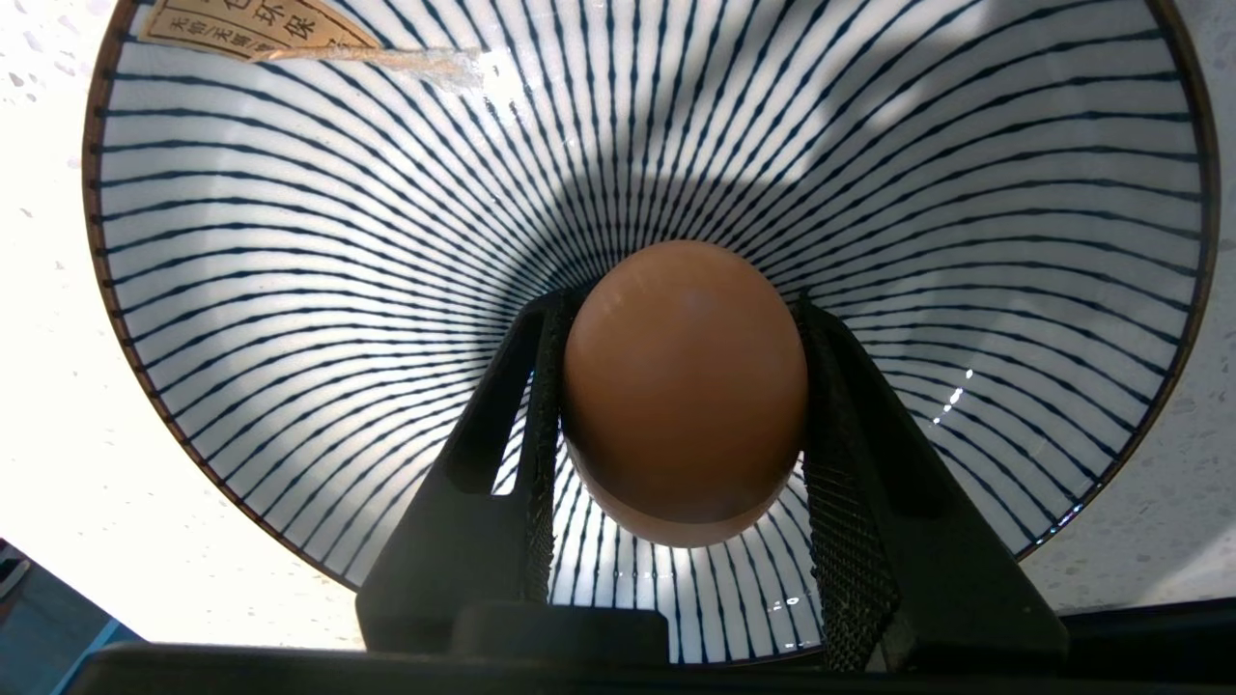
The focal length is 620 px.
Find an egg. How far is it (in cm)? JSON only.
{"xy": [685, 386], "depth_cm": 9.8}
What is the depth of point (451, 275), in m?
0.130
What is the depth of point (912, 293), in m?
0.123
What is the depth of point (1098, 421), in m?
0.112
